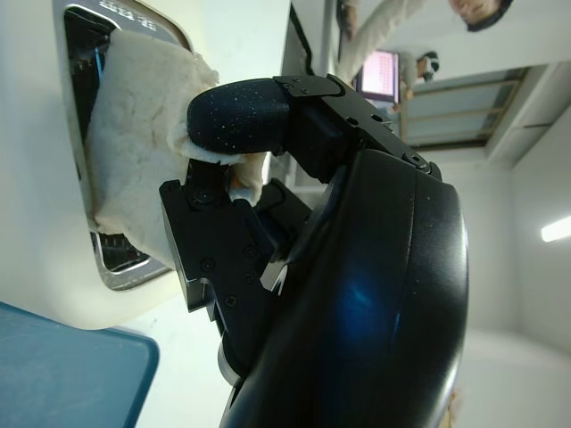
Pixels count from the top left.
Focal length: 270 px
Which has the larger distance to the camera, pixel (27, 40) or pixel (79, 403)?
Pixel (79, 403).
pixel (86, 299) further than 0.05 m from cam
Yes.
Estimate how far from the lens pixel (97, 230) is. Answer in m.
0.128 m.
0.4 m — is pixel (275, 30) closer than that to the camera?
No.
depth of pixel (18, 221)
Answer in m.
0.104 m.
